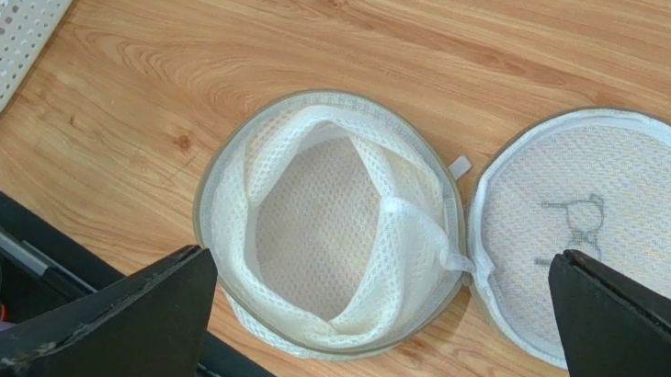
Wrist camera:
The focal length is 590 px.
How far away does the laundry bag at pixel (331, 223) sit from the point where this was shot in cm? Answer in JSON. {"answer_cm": 42}
How far away does the point at (500, 318) sit from the point where this was shot in cm? Answer in JSON. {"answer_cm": 35}
How far away does the point at (122, 150) sit from the point where this was shot in cm? Answer in JSON. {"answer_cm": 52}
